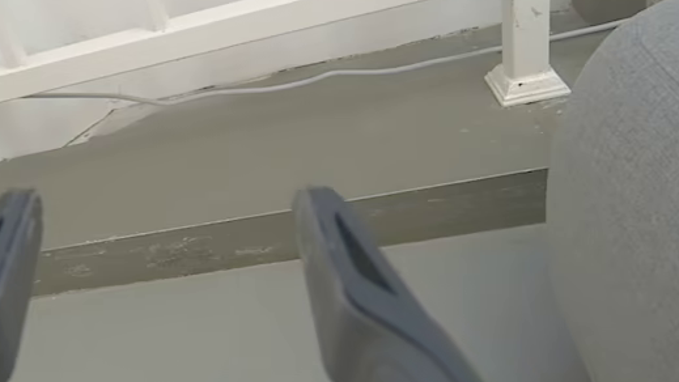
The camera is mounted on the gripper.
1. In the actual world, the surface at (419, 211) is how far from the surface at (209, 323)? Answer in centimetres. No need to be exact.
25 centimetres
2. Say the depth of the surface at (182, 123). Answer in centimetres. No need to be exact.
It's about 89 centimetres away.
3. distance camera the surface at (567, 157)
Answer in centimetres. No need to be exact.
It's roughly 47 centimetres from the lens.
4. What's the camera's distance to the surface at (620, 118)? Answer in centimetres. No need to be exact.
40 centimetres, roughly.
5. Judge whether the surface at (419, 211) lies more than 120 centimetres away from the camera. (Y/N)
N
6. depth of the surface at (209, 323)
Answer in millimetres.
The depth is 688 millimetres.
